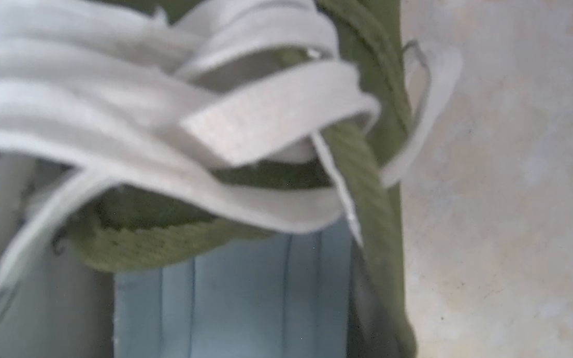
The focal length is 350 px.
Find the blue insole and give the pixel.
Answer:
(225, 328)

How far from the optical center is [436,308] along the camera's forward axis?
0.579 ft

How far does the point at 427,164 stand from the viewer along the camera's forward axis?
0.16 meters

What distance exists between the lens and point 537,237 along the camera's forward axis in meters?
0.18

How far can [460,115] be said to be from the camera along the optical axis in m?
0.15

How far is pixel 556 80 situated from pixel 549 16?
0.081 feet

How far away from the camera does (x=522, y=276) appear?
18.1cm

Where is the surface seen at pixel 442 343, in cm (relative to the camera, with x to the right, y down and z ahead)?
(7.4, 7.4, 18.2)

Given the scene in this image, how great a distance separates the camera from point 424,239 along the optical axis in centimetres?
16.6

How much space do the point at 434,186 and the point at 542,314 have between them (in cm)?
8.8

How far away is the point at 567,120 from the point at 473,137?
0.04 metres

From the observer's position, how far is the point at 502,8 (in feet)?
0.48

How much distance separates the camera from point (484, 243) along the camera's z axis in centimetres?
17.2

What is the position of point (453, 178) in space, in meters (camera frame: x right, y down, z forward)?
(0.071, 0.000, 0.161)

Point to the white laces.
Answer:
(103, 100)
